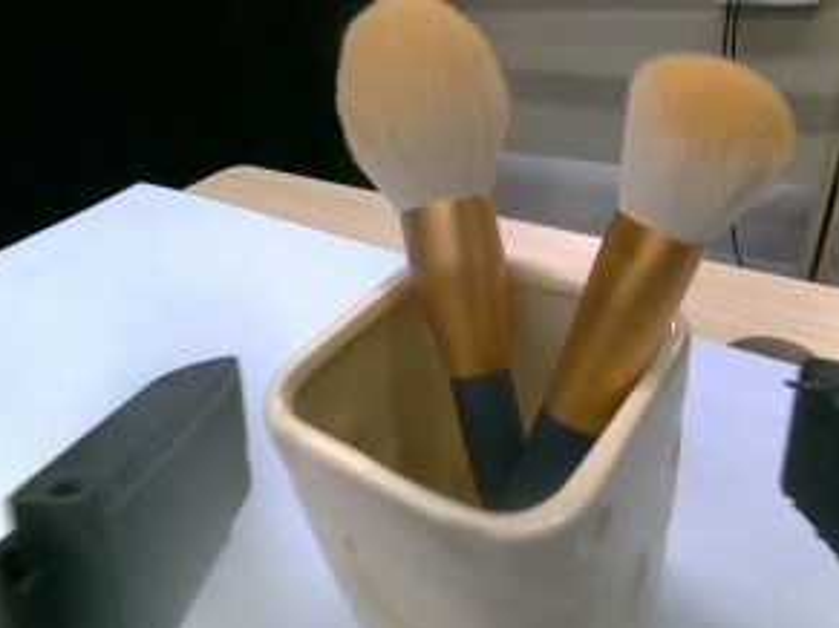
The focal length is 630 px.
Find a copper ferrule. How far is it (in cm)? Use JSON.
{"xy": [647, 266], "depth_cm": 12.2}
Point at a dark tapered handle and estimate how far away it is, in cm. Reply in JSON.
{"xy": [485, 396], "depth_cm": 16.5}
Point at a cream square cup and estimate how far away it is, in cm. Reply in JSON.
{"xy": [500, 597], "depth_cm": 12.0}
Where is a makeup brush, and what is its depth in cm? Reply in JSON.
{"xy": [710, 136], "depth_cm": 10.7}
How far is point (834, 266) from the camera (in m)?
1.36
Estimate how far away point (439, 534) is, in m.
0.12
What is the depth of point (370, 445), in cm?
18.2
